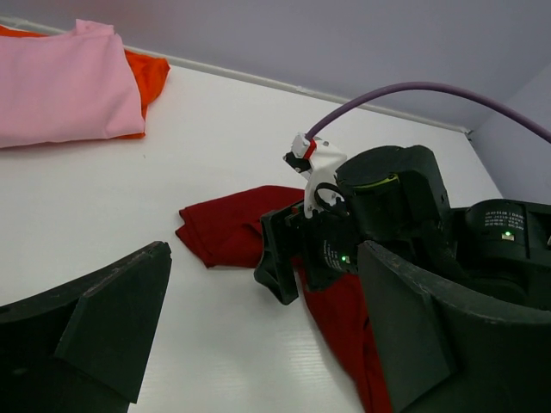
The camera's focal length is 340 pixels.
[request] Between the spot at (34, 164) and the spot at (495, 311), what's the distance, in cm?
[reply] ~52.0 cm.
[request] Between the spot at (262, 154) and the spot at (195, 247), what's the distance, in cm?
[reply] ~22.5 cm.
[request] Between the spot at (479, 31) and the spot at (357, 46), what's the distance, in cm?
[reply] ~26.3 cm.
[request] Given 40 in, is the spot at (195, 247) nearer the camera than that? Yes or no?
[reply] Yes.
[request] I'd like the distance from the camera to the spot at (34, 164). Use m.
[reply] ~0.434 m.
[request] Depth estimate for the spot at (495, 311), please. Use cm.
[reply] ~7.0 cm.
